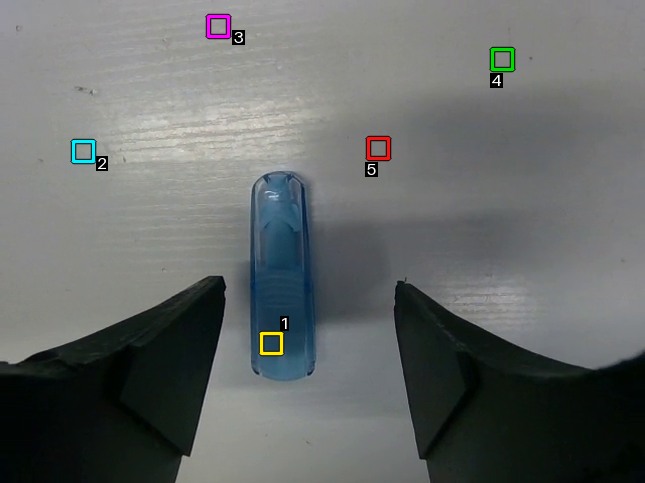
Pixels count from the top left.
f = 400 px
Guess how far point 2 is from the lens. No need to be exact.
16 centimeters.
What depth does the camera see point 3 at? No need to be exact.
14 centimeters.
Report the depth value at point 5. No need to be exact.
15 centimeters.
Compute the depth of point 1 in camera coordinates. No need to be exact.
16 centimeters.
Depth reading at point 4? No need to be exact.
14 centimeters.
